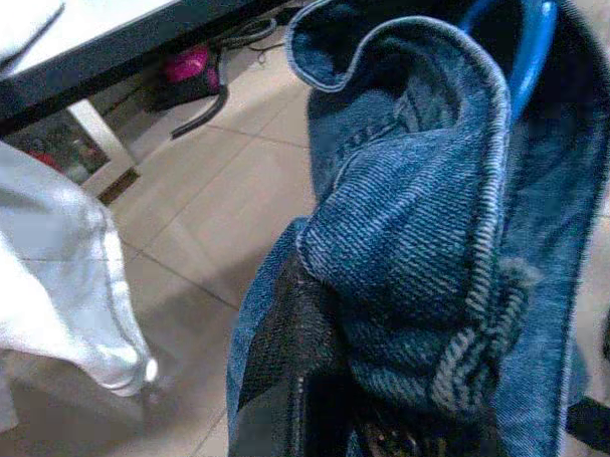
I need to know which of the spot at pixel (36,92) and the spot at pixel (381,98) is farther from the camera.
the spot at pixel (36,92)
Could you estimate how far the spot at pixel (103,329) is from the camera? No need to be exact.
9 inches
In three-dimensional space, how far apart are the spot at pixel (456,191) and the spot at pixel (23,9)? No need to be exact.
12 inches
